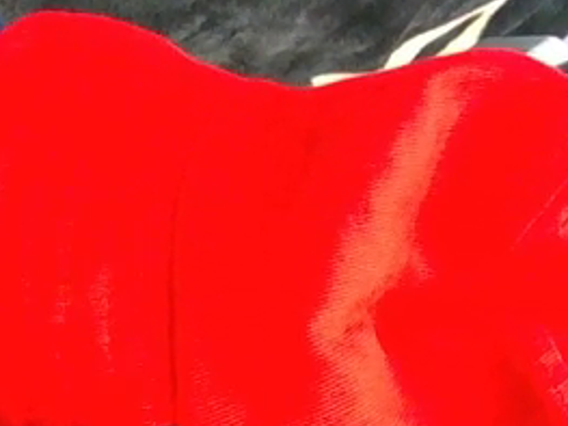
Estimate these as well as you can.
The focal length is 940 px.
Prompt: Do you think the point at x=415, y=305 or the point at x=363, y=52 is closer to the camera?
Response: It looks like the point at x=415, y=305 is nearer.

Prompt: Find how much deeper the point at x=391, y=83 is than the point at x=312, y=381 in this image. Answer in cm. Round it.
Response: 4 centimetres behind.

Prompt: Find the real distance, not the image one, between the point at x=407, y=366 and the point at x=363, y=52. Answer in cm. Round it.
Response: ~31 centimetres

